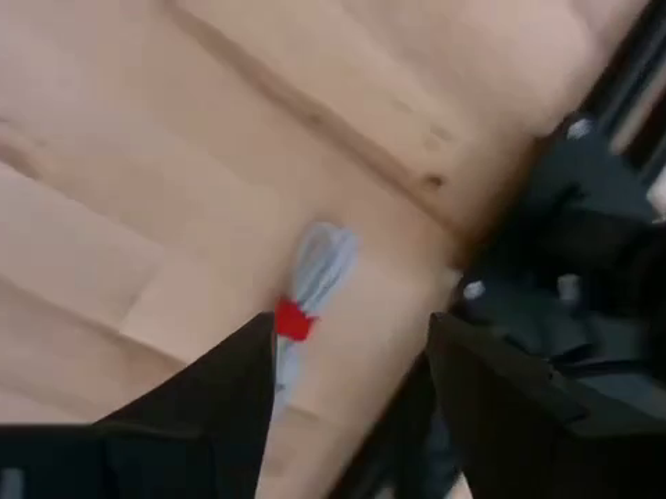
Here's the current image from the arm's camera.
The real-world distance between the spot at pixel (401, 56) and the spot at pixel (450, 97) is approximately 37 millimetres.
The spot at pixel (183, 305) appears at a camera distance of 216 millimetres.
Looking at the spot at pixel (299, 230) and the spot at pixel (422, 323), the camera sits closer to the spot at pixel (299, 230).
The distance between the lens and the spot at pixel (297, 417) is 259 millimetres.
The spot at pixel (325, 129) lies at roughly 222 millimetres from the camera.
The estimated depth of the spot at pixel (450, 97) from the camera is 246 millimetres.
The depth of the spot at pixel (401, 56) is 229 millimetres.
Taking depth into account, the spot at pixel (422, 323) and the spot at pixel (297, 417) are 94 millimetres apart.
